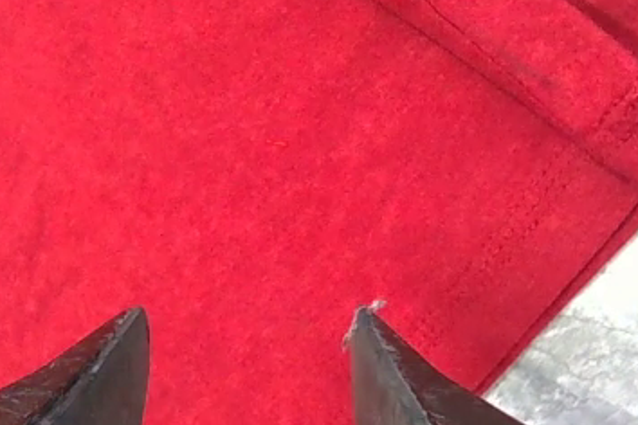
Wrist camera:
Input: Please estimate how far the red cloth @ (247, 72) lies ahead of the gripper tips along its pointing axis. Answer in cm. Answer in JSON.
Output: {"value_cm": 10.1}
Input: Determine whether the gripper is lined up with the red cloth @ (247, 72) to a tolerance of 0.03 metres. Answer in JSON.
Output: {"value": true}
